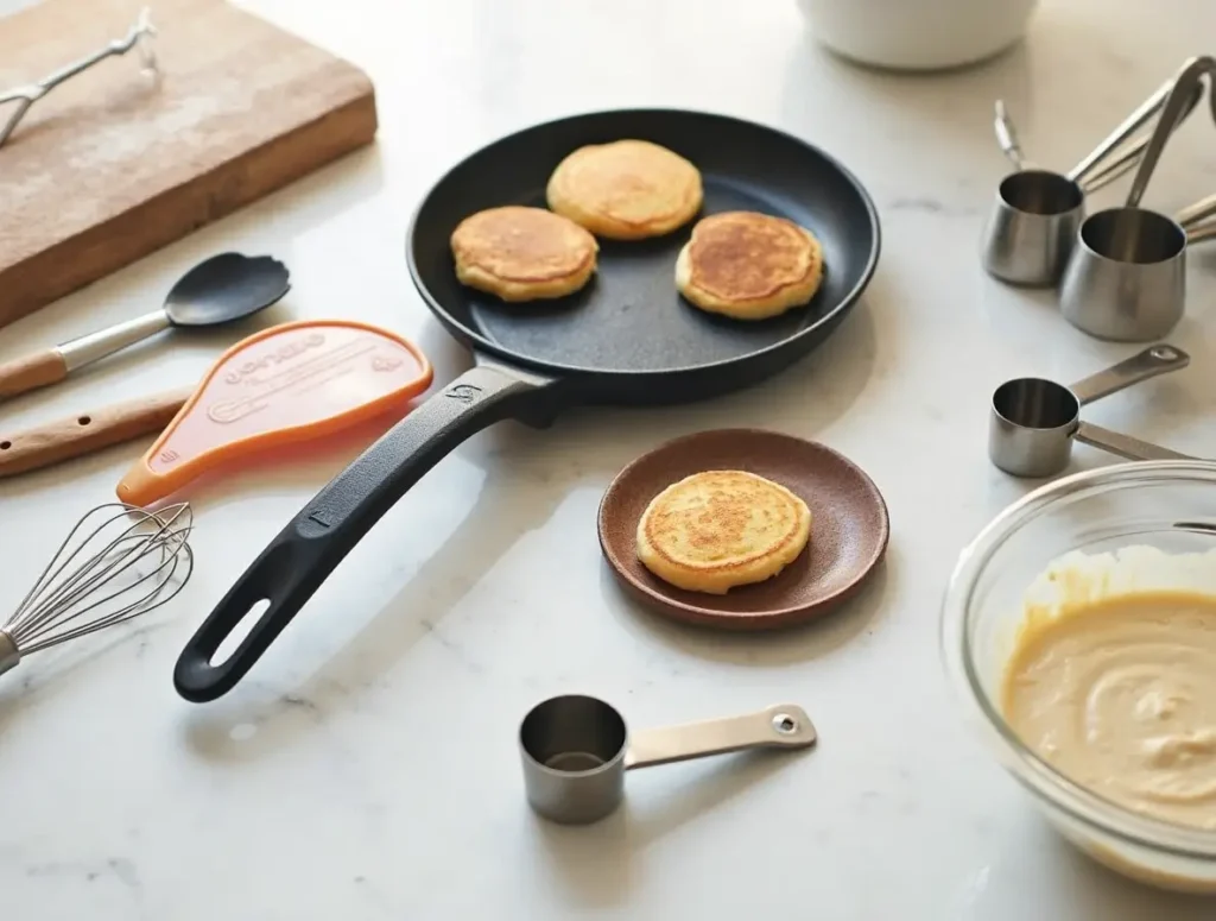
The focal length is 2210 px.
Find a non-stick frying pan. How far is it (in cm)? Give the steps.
Pixel: (563, 339)
Edge pixels: (173, 674), (816, 149)
Span in the image = √((816 − 173)² + (674 − 149)²) = 830 px
True span ≈ 47.4 cm
Depth = focal length × true span ÷ span in the image = 2210 × 47.4 ÷ 830 = 126.2 cm
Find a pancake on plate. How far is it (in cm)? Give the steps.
Pixel: (721, 530)
Edge pixels: (638, 542), (810, 518)
Span in the image = √((810 − 638)² + (542 − 518)²) = 174 px
True span ≈ 8.7 cm
Depth = focal length × true span ÷ span in the image = 2210 × 8.7 ÷ 174 = 110.5 cm
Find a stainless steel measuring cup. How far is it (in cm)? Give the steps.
Pixel: (607, 749)
Edge pixels: (524, 765), (811, 724)
Span in the image = √((811 − 524)² + (765 − 724)²) = 290 px
True span ≈ 13.3 cm
Depth = focal length × true span ÷ span in the image = 2210 × 13.3 ÷ 290 = 101.4 cm
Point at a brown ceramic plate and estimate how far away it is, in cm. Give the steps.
Pixel: (795, 584)
Edge pixels: (600, 521), (890, 532)
Span in the image = √((890 − 600)² + (532 − 521)²) = 290 px
True span ≈ 14.8 cm
Depth = focal length × true span ÷ span in the image = 2210 × 14.8 ÷ 290 = 112.8 cm
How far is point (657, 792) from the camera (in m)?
1.020
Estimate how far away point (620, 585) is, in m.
1.112
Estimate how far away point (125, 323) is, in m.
1.273
